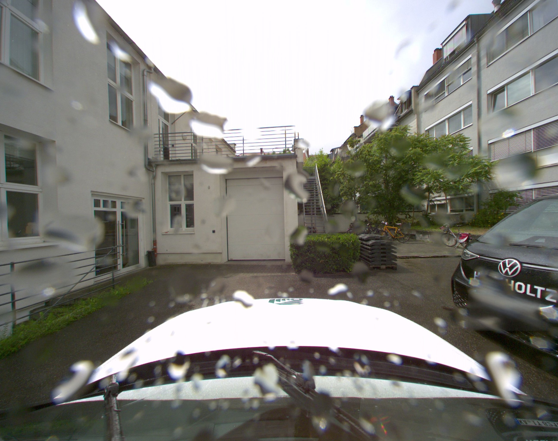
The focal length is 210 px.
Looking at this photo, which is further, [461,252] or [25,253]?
[25,253]

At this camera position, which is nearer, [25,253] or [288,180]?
[25,253]

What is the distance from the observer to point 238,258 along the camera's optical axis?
8.79 m

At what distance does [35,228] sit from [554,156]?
67.9 ft

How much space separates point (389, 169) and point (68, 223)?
15.5m

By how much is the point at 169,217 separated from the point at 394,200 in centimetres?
1368

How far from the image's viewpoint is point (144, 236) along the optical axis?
25.9 ft

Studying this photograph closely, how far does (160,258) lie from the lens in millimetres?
8280

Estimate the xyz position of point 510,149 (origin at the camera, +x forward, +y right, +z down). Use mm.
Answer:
(11889, 12972, -3894)

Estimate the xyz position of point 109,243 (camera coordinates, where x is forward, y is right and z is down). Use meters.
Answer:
(8.33, -6.91, 0.94)

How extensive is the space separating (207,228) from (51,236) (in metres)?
4.05

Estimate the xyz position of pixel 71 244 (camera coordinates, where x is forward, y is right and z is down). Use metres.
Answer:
(5.27, -5.34, 0.63)

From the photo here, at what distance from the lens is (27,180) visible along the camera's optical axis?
5794 mm

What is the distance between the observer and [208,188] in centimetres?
810

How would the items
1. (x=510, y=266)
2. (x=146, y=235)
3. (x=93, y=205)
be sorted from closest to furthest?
(x=510, y=266) → (x=93, y=205) → (x=146, y=235)

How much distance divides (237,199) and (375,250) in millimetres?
5582

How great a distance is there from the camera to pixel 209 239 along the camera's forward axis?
26.6 feet

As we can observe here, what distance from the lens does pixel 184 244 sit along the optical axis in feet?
26.8

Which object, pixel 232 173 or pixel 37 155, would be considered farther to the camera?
pixel 232 173

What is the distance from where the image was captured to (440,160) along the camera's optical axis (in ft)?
39.7

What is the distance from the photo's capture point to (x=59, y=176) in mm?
5060

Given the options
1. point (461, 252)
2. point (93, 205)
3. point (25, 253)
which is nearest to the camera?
point (461, 252)

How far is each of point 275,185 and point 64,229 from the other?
635 cm
